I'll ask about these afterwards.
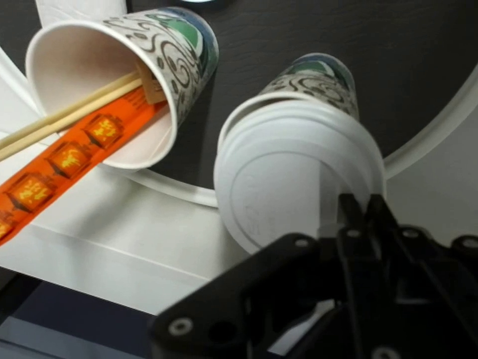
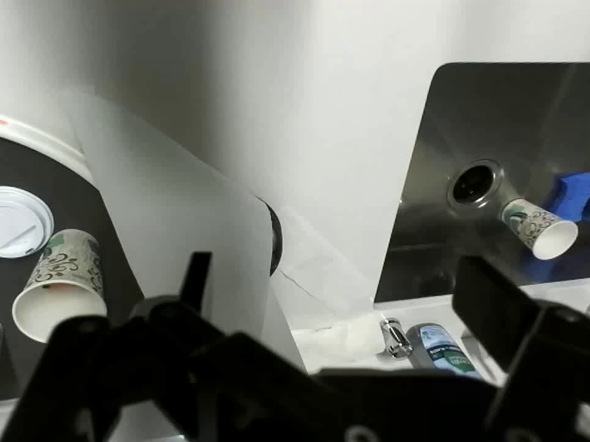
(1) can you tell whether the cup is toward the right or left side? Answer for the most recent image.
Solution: Left
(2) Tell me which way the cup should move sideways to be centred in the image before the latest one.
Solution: Left
